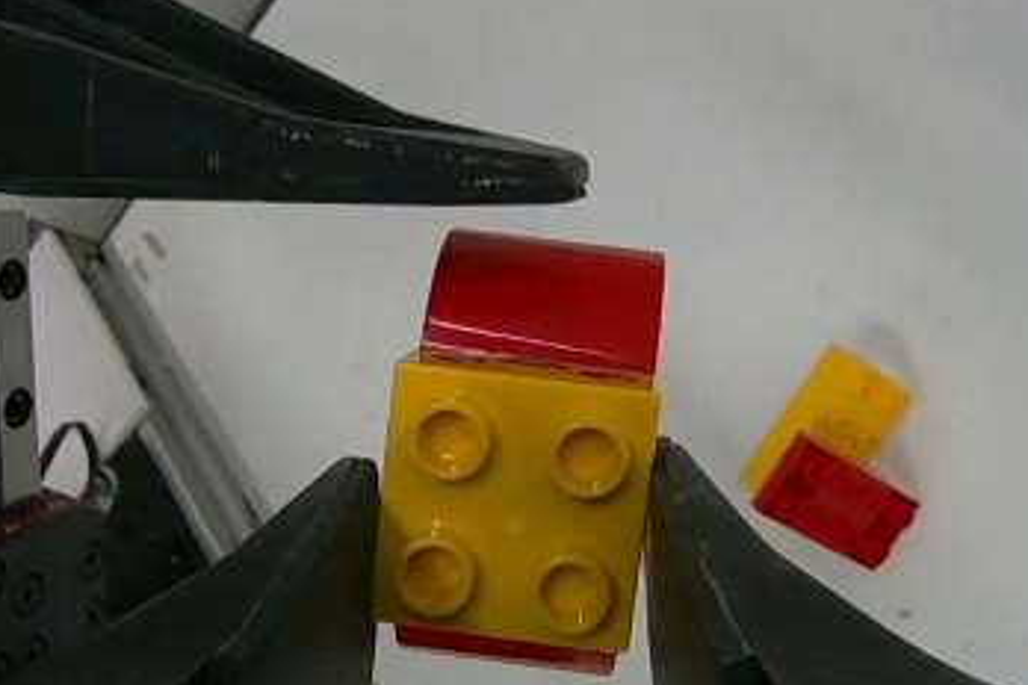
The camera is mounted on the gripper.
If the image were flipped top-to-bottom, would the red lego located at x=822, y=494 lie to the left or right of the yellow lego brick located at x=512, y=491? Return JSON. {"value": "right"}
Which edge should a side-to-side scan start from, right or left, if the red lego located at x=822, y=494 is meant to come ahead of the yellow lego brick located at x=512, y=491? Return JSON. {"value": "right"}
